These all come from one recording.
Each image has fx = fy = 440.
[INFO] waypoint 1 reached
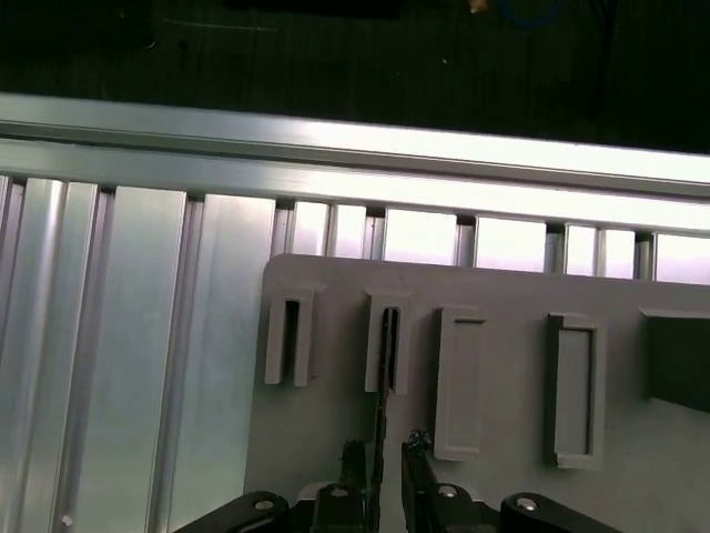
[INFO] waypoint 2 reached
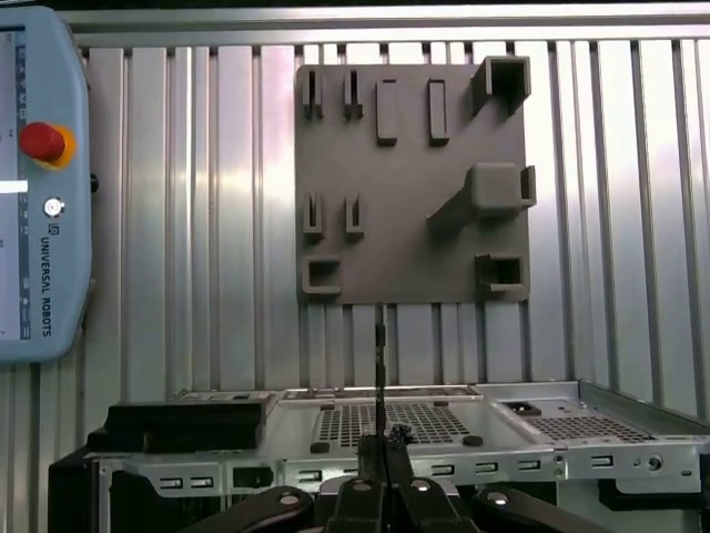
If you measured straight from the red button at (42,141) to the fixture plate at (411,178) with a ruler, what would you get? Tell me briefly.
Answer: Just about 29.7 cm.
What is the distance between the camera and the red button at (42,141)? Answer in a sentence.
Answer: I'd estimate 33.5 cm.
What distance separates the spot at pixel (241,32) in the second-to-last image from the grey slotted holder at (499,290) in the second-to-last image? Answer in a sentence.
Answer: I'd say 106.2 cm.
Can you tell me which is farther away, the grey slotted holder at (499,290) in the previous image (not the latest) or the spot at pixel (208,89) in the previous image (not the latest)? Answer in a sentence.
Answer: The spot at pixel (208,89) in the previous image (not the latest) lies farther out.
